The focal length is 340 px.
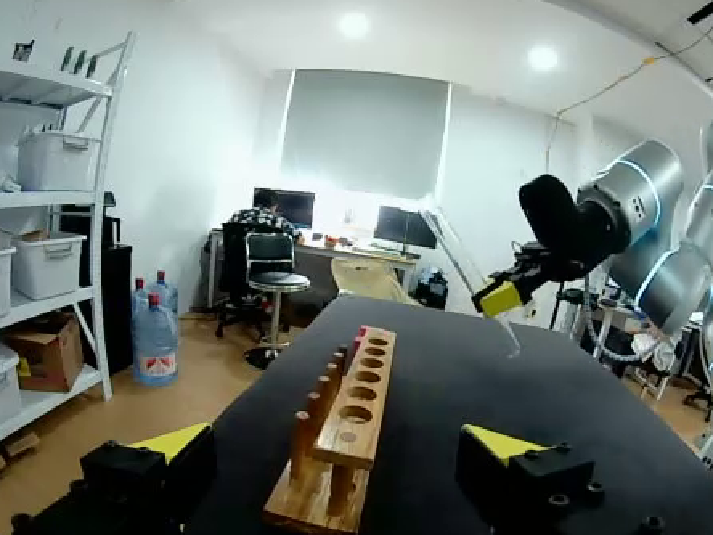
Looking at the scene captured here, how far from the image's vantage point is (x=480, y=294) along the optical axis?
34.0cm

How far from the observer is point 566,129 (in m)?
2.657

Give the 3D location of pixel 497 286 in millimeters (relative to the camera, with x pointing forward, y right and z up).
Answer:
(332, 147, -17)

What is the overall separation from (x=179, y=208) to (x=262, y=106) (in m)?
1.473

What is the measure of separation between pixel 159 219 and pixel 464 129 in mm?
2655

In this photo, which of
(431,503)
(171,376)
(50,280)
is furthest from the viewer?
(171,376)

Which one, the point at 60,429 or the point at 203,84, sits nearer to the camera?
the point at 60,429

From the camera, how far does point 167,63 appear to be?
1772mm

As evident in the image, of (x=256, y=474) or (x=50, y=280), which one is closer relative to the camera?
(x=256, y=474)

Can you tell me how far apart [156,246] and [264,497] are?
2.415 meters

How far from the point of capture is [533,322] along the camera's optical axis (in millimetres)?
3014

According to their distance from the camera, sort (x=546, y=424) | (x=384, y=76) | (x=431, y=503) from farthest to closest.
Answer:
1. (x=384, y=76)
2. (x=546, y=424)
3. (x=431, y=503)

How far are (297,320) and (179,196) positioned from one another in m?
1.435

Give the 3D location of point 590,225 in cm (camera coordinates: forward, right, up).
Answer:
(30.2, 25.3, 5.2)

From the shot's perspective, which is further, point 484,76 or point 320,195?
point 320,195

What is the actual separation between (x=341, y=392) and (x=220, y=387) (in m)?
1.677

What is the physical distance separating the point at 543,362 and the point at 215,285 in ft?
9.091

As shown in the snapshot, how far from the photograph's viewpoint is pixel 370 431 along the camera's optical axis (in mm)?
195

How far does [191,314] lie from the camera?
269.3 centimetres

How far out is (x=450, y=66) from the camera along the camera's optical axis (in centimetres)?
244.7

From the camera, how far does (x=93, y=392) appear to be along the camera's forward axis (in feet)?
4.090

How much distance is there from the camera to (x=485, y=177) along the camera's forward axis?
283.8cm

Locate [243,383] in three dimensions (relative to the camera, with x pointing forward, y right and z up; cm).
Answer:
(174.8, -63.6, -64.3)
